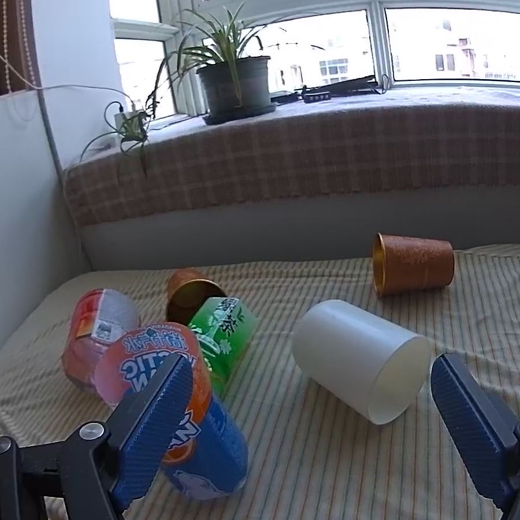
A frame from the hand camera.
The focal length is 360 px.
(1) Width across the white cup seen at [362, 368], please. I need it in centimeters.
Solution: Approximately 6.7 centimeters.
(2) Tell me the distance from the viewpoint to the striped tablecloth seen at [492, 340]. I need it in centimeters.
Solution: Its depth is about 30.6 centimeters.
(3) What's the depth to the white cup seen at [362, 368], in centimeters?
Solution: Approximately 22.8 centimeters.
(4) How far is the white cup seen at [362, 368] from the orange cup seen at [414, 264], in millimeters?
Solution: It's about 171 millimeters.
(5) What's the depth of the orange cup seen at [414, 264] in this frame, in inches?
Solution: I'd say 14.4 inches.
